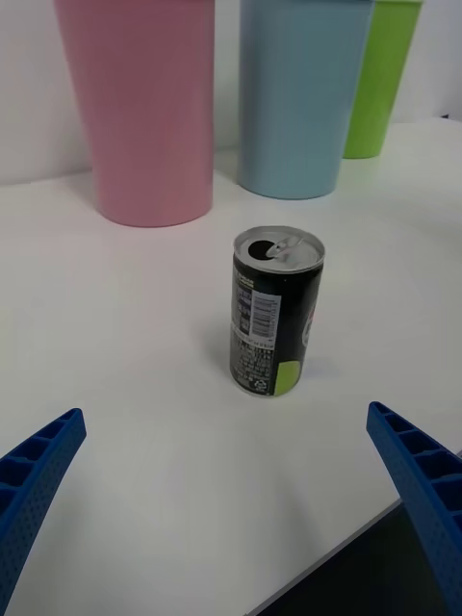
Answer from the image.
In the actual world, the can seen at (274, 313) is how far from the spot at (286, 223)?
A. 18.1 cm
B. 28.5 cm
B
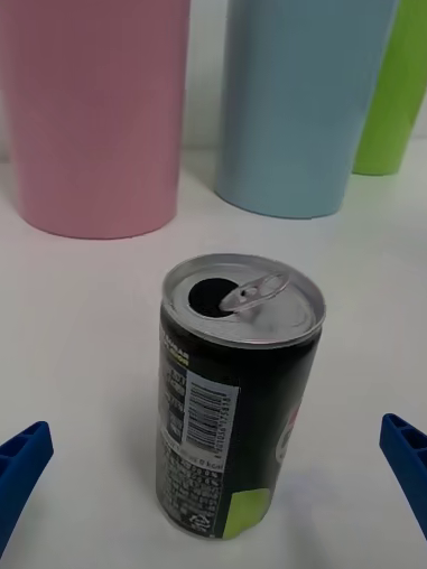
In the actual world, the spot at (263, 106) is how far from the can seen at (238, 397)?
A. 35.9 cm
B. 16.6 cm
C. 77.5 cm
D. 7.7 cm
A
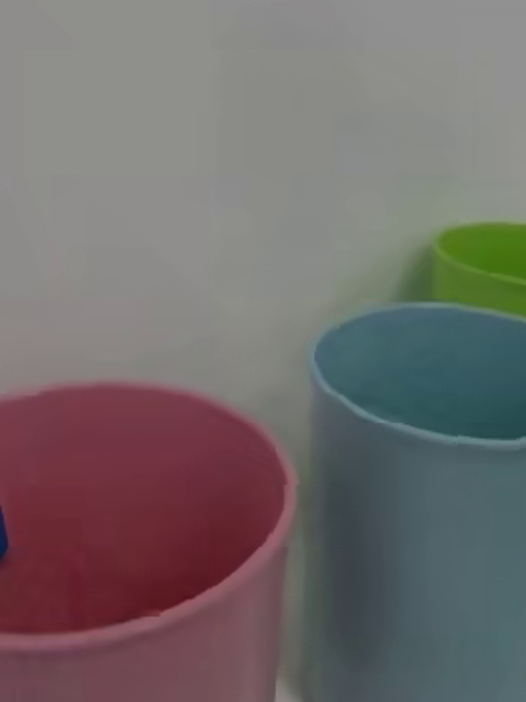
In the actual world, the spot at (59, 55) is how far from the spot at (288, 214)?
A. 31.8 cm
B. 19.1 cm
B
